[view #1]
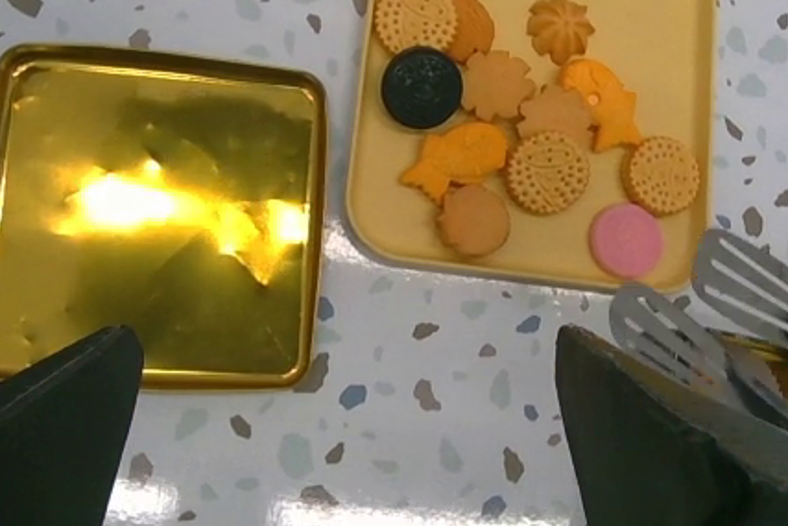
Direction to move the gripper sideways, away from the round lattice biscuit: left.
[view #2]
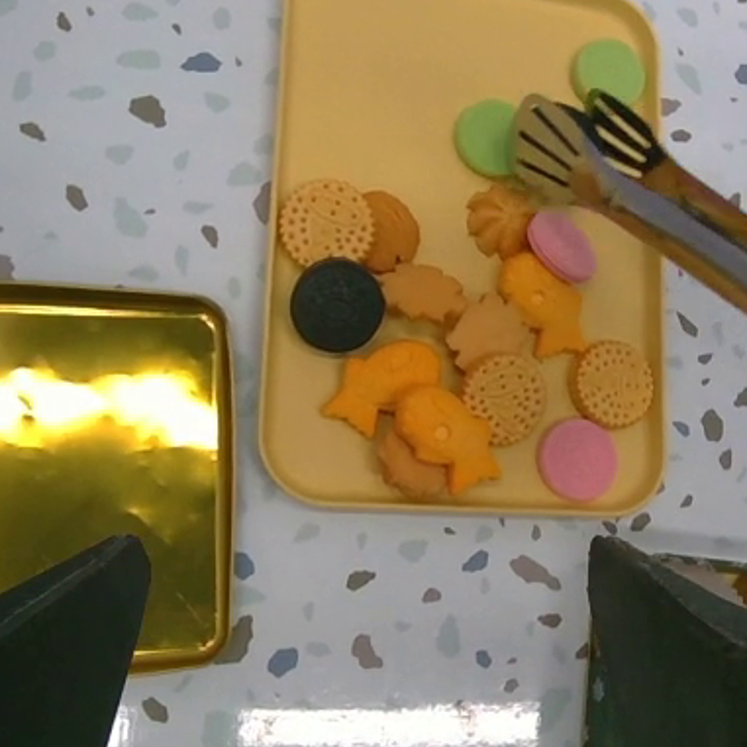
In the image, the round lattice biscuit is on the right.
